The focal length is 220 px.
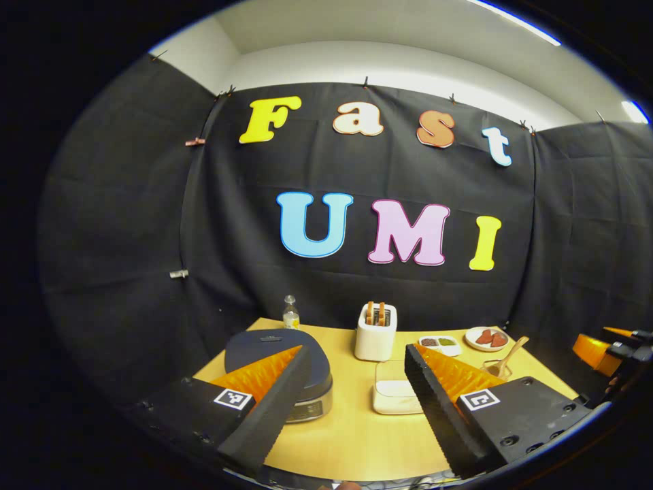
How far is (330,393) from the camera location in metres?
0.365

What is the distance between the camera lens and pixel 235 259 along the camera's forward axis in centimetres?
95.2

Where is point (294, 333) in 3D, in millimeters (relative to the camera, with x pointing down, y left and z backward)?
(258, 91, -521)

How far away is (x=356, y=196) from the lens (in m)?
0.895

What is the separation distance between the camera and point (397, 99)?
0.801m

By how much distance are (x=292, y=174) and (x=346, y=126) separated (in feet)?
1.173

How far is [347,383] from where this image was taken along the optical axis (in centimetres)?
50.2

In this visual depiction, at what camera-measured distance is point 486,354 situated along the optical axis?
0.543 metres

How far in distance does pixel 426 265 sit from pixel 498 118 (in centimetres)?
105.2

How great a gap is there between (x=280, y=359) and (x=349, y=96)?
1203 mm

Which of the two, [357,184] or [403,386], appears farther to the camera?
[357,184]

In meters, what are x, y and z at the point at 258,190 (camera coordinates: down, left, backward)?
(-0.287, 0.322, -0.955)

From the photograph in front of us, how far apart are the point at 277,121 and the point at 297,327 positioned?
108.1cm

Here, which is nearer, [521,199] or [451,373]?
[451,373]

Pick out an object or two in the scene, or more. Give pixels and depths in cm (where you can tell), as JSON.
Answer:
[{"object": "dark-lidded round rice cooker", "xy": [252, 348]}, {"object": "white two-slot toaster", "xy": [376, 332], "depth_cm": 60.2}, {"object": "light wooden table", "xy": [355, 442]}, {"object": "flat cream rectangular tray", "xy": [392, 398], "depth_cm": 40.5}]

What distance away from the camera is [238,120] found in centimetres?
94.0

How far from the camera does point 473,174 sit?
75.9 centimetres

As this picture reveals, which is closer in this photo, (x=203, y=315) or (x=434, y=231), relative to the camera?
(x=434, y=231)
